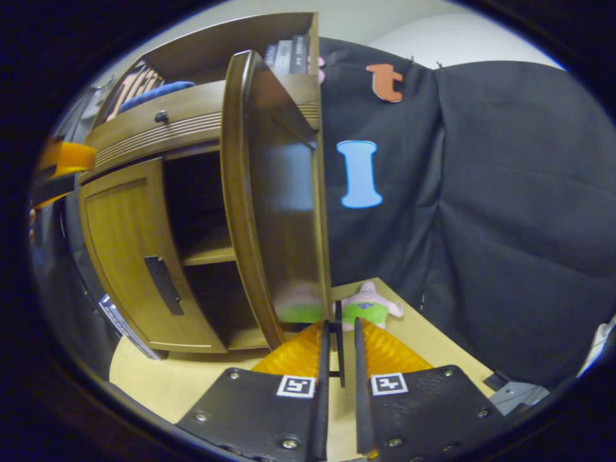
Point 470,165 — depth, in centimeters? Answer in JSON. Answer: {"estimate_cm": 61.0}
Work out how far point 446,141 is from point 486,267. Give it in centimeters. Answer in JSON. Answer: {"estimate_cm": 65.3}
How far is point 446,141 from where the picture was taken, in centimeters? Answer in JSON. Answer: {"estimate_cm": 69.9}
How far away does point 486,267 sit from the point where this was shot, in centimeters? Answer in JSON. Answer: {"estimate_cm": 57.6}
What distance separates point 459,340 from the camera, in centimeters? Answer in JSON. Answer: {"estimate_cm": 67.9}
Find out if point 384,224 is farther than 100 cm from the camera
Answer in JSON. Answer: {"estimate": false}
